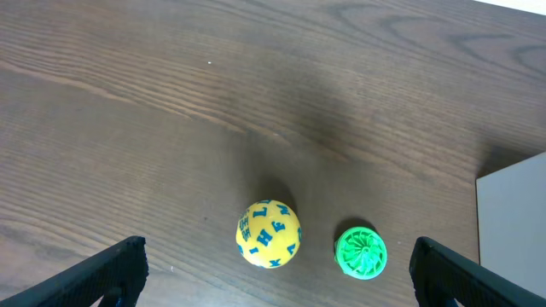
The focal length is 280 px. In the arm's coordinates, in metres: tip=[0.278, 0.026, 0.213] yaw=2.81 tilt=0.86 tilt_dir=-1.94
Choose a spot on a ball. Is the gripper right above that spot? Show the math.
Ball: pixel (268, 237)
Where the gripper would land: (264, 264)
Offset right in the image: about 0.002 m
Offset up in the image: about 0.023 m
Image right, in the arm's axes = (cos(yaw), sin(yaw)) = (cos(2.81), sin(2.81)) = (-0.946, 0.326)
Image up, in the arm's axes = (-sin(yaw), cos(yaw)) = (-0.326, -0.946)
Move = offset right * image right + offset up * image up = 0.002 * (-0.946, 0.326) + 0.023 * (-0.326, -0.946) = (-0.009, -0.021) m
Target = tip + move = (0.278, 0.026) + (-0.009, -0.021) = (0.269, 0.005) m
Distance to move = sqrt((-0.009)^2 + (-0.021)^2) = 0.023 m
Lined up (within 0.02 m)? 0.023 >= 0.02, so no
